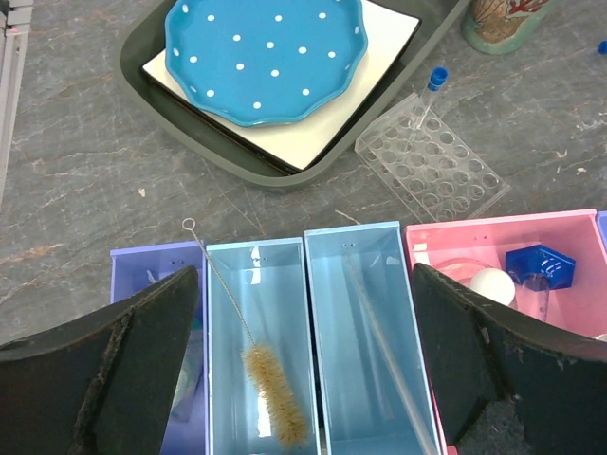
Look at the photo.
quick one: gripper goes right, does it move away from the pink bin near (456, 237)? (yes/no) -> no
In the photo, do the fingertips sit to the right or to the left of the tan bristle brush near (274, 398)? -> right
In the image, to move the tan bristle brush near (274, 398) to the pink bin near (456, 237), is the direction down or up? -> up
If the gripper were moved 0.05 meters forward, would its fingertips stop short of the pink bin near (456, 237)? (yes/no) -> yes
